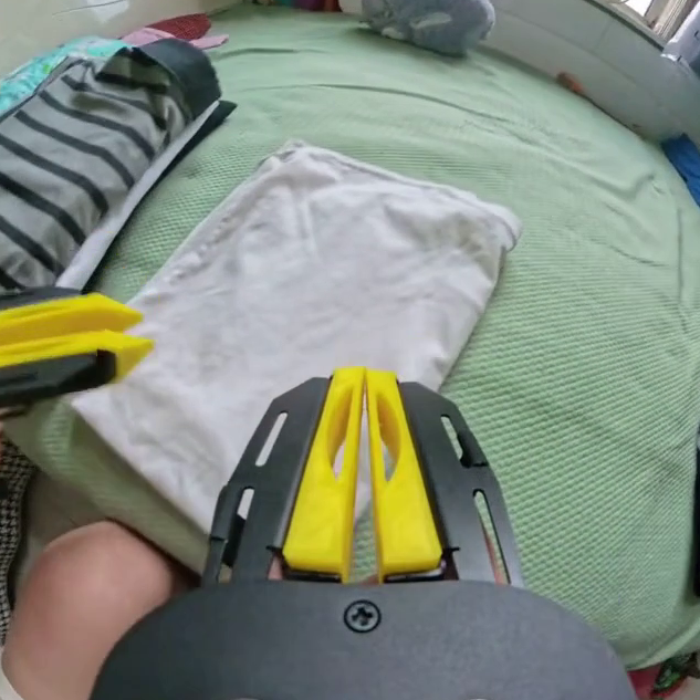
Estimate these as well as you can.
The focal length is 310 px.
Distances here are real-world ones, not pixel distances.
distance from the point at (x=618, y=274) to the point at (x=540, y=468)? Tell me briefly.
My estimate is 12.4 inches.
Would you say the point at (x=233, y=296) or the point at (x=540, y=468) is farther from the camera? Tell me briefly.
The point at (x=233, y=296), by depth.
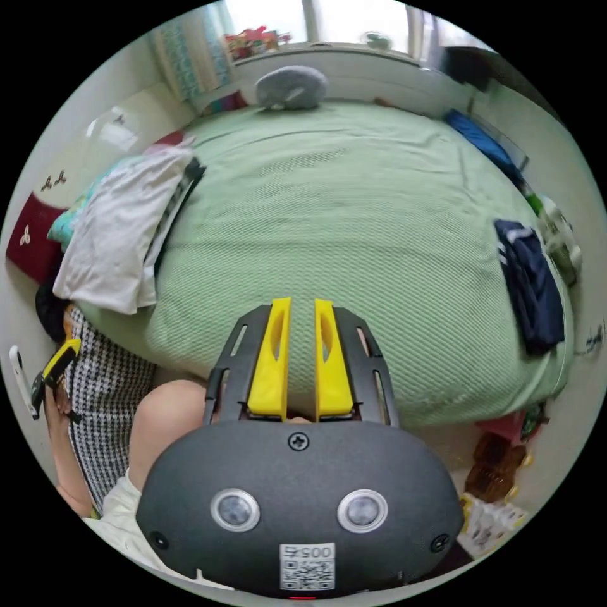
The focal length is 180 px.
distance from the point at (x=331, y=231) to the point at (x=392, y=217)? Tell me briefly.
My estimate is 4.9 inches.
Would you say the point at (x=331, y=231) or the point at (x=399, y=339) is farther from the camera? Tell me briefly.
The point at (x=331, y=231), by depth.
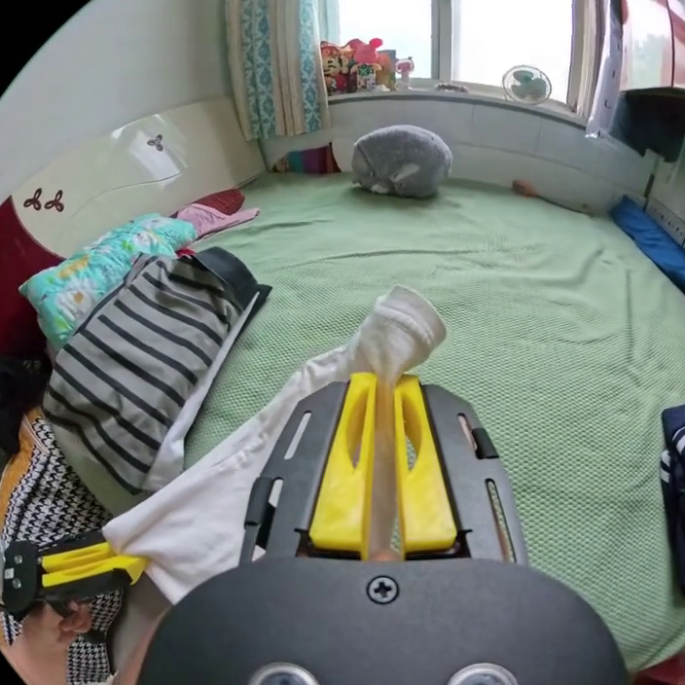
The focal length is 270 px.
distance from the point at (x=533, y=297) to the point at (x=357, y=215)? Tell me briefly.
My estimate is 27.6 inches.
Would you say the point at (x=331, y=140) or the point at (x=407, y=150) is farther from the camera? Tell me briefly.
The point at (x=331, y=140), by depth.
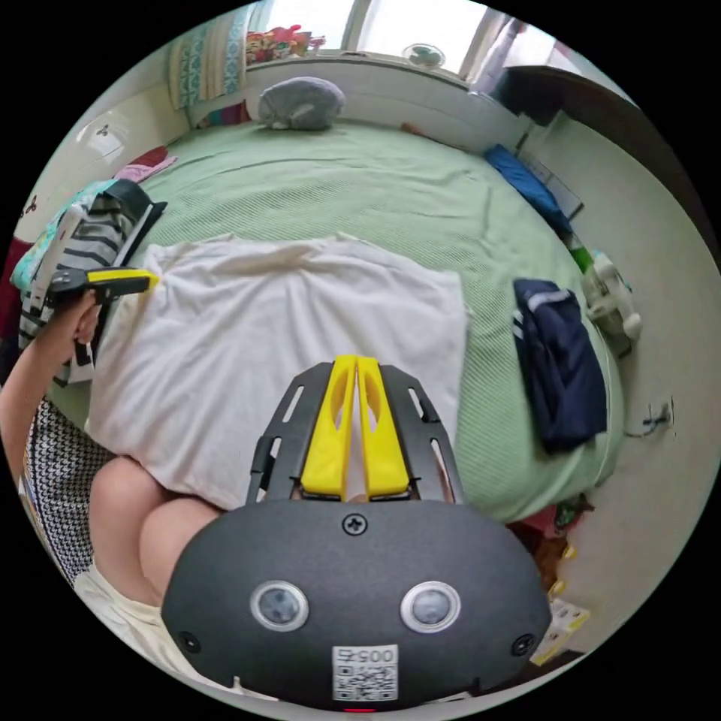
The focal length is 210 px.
distance from the point at (x=265, y=232) to the point at (x=215, y=267)? Tell me briefly.
My estimate is 4.3 inches.
Would you say the point at (x=504, y=454) or the point at (x=290, y=203) is farther from the camera? Tell me briefly.
The point at (x=290, y=203), by depth.
